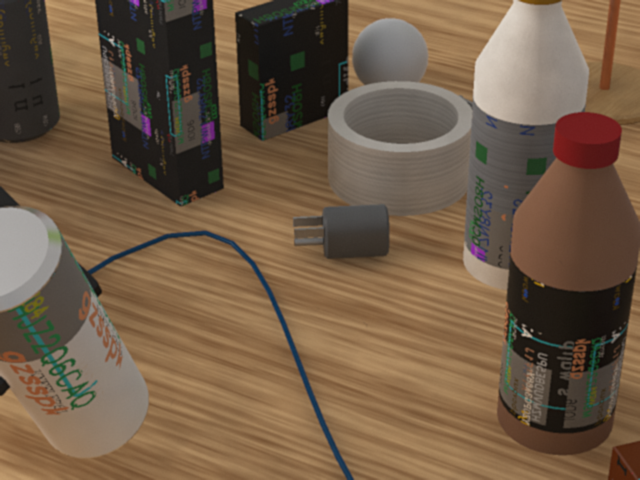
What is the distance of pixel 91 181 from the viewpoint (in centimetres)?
91.6

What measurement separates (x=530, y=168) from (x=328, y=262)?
5.75 inches

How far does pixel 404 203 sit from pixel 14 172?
0.27 metres

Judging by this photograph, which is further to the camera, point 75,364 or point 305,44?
point 305,44

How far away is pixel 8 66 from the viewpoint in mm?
920

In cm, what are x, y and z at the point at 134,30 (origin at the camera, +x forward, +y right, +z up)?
(84.7, -11.6, 13.1)

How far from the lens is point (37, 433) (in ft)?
2.32

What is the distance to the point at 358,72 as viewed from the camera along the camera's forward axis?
995mm

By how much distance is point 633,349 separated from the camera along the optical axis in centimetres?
76.1

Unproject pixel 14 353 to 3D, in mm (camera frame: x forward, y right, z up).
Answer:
(553, -125, -47)

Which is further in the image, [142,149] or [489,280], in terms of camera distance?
[142,149]

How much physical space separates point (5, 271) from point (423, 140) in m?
0.46

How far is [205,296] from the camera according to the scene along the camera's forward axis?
806 millimetres

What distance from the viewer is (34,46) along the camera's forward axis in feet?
3.03

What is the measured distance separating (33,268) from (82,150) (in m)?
0.43

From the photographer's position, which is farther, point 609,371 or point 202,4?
point 202,4

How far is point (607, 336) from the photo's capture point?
652 mm

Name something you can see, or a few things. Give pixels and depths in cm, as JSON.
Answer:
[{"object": "bottle", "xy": [569, 294], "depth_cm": 63.3}]
